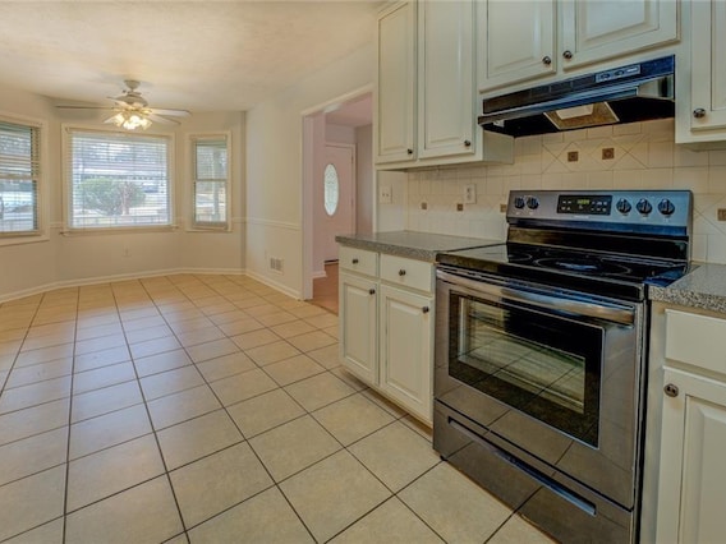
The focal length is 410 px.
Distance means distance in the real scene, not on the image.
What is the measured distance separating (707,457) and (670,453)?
3.3 inches

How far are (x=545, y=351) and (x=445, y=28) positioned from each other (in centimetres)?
164

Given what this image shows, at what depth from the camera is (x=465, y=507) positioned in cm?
157

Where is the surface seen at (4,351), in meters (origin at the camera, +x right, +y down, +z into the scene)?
(-2.72, 0.61, 3.14)

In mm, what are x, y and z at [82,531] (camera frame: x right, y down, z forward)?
(-993, 921, 1461)

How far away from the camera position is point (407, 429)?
2.10 metres

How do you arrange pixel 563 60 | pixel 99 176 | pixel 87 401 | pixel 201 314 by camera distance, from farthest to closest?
pixel 99 176 → pixel 201 314 → pixel 87 401 → pixel 563 60

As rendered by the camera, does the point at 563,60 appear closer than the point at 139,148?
Yes

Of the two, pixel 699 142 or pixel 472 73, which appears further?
pixel 472 73

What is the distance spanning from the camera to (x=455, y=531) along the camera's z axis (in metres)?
1.46

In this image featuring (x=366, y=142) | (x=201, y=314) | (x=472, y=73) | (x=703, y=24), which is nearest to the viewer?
(x=703, y=24)

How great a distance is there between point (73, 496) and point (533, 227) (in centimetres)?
228

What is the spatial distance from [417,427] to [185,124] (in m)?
5.74

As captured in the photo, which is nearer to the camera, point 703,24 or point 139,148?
point 703,24

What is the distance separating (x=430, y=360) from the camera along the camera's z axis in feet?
6.27

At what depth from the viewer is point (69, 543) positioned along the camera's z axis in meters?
1.41

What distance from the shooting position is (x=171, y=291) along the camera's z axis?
205 inches

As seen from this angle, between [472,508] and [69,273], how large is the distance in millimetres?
5874

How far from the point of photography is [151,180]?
19.8 feet

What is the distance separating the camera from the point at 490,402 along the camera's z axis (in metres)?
1.61

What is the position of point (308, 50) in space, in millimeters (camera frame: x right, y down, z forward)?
(-461, -1886, 3491)

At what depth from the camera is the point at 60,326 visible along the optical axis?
3.82 m

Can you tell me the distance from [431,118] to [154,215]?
5.22 metres
